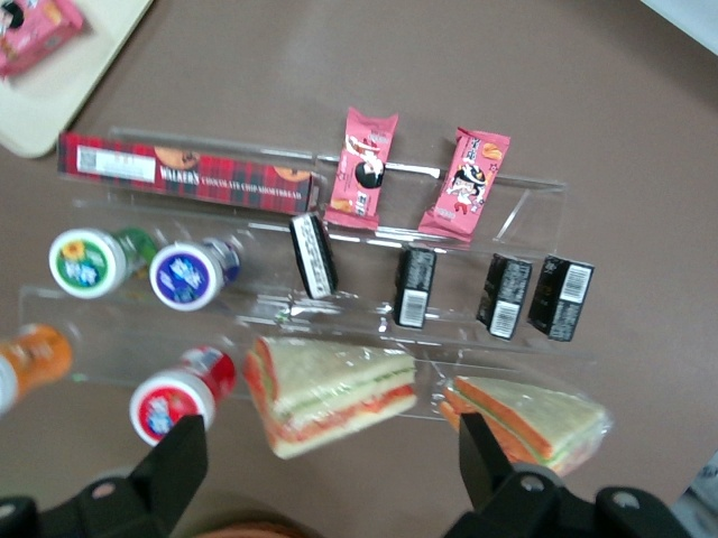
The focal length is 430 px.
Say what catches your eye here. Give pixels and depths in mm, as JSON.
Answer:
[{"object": "red-lidded cup", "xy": [169, 404], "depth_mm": 305}]

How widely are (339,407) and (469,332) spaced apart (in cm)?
25.5

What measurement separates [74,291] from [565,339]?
429mm

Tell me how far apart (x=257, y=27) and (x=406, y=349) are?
397mm

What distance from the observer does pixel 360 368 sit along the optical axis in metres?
0.335

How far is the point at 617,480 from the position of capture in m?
0.569

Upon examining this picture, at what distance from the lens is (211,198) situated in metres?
0.404

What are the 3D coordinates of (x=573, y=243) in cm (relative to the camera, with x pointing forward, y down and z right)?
(52.7, -3.2, 25.7)

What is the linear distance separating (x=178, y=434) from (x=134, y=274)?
33.1 cm

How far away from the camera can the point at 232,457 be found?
1.831ft

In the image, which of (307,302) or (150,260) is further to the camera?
(307,302)

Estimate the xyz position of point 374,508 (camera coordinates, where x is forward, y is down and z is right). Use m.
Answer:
(0.569, 0.317, 0.014)

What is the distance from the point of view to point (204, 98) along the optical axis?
0.499m

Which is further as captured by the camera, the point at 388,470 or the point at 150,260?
the point at 388,470

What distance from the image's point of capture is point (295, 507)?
568mm

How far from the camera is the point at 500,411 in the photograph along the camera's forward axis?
329 mm

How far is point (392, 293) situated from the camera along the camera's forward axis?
528 mm

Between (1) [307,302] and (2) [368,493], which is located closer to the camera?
(1) [307,302]
